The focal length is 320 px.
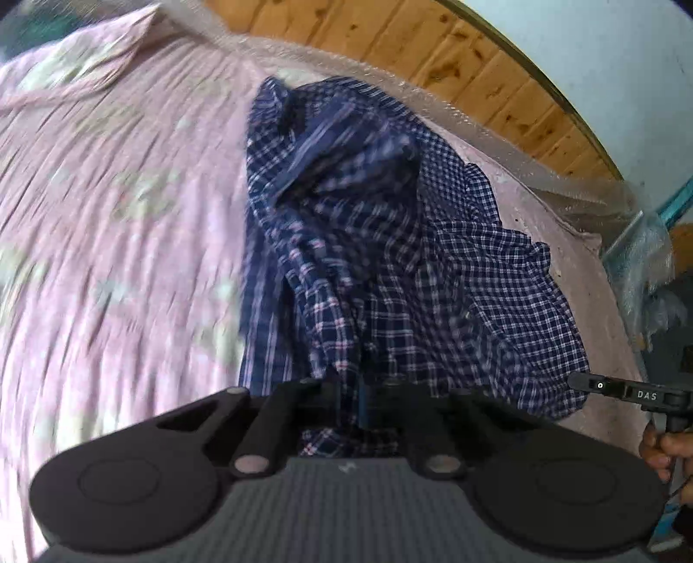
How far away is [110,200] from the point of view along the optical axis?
6.83 inches

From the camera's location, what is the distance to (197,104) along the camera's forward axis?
0.255 m

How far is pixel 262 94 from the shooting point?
0.972 feet

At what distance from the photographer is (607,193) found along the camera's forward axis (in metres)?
0.640

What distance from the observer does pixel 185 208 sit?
0.202 m

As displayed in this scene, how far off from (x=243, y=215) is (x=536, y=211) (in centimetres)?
56.0

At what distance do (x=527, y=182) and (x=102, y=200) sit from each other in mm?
736

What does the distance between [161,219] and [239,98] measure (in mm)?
191

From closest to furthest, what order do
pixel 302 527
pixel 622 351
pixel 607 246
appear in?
pixel 302 527 < pixel 622 351 < pixel 607 246

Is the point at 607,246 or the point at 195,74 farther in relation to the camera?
the point at 607,246

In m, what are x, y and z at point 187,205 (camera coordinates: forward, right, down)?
(0.203, -0.116, -0.067)

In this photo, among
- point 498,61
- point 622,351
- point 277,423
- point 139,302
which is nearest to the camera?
point 277,423

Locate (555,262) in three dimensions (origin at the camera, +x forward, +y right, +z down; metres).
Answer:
(0.483, 0.352, -0.065)

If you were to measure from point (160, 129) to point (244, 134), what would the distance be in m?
0.080

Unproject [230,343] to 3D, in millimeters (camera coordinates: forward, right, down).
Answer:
(177, -69, 25)

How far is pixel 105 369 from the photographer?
0.436 feet

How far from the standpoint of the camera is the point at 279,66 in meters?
0.361

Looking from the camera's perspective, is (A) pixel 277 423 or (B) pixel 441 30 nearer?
(A) pixel 277 423

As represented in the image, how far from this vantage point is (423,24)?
34.6 centimetres

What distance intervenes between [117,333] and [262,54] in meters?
0.417

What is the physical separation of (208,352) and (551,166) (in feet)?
2.479

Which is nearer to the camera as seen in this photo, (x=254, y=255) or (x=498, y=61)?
(x=254, y=255)

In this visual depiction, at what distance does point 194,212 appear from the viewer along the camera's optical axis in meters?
0.203
